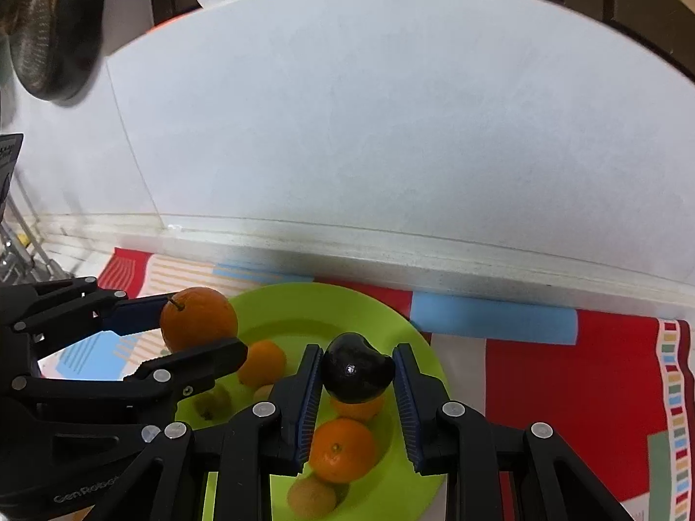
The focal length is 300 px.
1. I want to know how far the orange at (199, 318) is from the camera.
I'd estimate 0.124 metres.
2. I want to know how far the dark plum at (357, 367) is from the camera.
I'd estimate 0.106 metres.
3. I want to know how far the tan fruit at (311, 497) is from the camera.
I'd estimate 0.132 metres.
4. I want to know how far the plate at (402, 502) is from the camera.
I'd estimate 0.136 metres.
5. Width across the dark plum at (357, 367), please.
Close to 0.028 metres.
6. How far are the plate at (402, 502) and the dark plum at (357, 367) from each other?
About 0.107 metres, straight-line.
